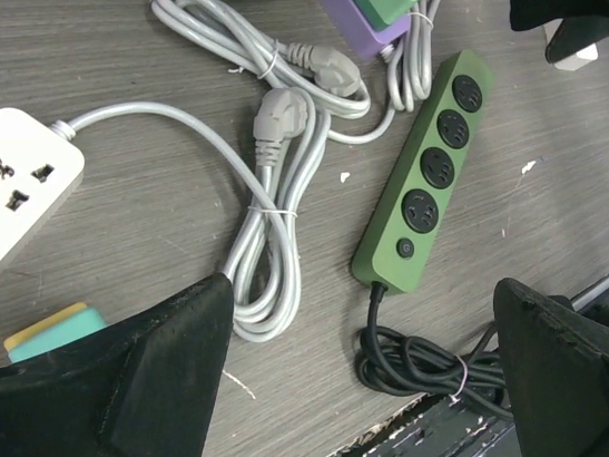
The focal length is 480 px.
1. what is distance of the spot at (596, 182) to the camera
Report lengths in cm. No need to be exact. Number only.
54
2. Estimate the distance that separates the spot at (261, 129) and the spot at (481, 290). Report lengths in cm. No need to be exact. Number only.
25
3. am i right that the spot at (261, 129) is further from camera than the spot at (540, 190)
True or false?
false
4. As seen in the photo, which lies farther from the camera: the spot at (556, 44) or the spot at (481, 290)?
spot at (481, 290)
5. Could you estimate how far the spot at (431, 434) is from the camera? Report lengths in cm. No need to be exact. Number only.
38
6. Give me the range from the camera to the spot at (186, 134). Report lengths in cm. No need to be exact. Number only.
34
